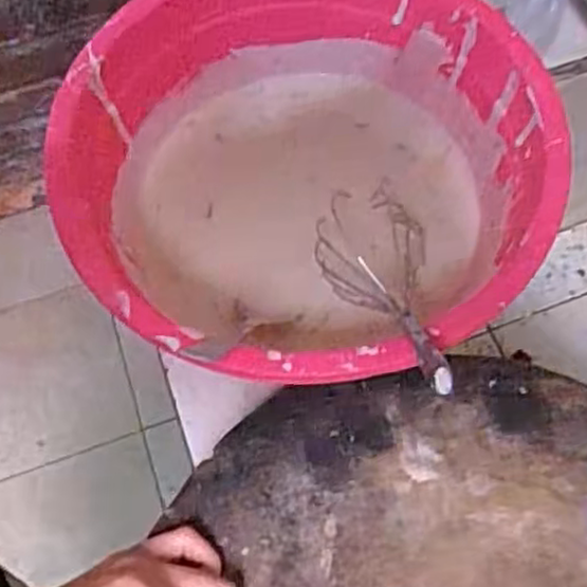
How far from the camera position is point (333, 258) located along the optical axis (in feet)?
1.445

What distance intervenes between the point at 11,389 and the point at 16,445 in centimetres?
9.6

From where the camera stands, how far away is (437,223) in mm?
458

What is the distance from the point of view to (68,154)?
38.5 cm

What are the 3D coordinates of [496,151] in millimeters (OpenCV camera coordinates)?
(119, -83, 445)

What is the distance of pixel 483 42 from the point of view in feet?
1.444

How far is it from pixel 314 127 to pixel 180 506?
0.846ft

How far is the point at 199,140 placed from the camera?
1.621ft

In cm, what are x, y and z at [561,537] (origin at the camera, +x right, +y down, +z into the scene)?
(12.2, 11.1, 35.7)

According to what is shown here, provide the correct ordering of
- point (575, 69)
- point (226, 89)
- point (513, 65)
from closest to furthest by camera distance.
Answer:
point (513, 65) → point (226, 89) → point (575, 69)

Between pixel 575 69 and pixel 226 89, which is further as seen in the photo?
pixel 575 69

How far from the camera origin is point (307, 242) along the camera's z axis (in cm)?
45.4

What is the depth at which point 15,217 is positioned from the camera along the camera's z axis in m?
1.374

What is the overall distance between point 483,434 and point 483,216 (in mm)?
128

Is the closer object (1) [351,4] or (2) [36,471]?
(1) [351,4]

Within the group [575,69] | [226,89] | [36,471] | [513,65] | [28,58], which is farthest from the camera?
[36,471]

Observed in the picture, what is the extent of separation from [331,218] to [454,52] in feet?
0.412

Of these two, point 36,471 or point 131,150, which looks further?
point 36,471

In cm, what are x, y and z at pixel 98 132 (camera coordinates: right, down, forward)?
(-10.9, -9.0, 41.6)

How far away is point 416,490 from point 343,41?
0.286 m

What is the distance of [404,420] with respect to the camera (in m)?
0.381

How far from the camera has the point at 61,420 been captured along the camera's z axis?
1.235 metres

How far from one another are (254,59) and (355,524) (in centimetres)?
29.8
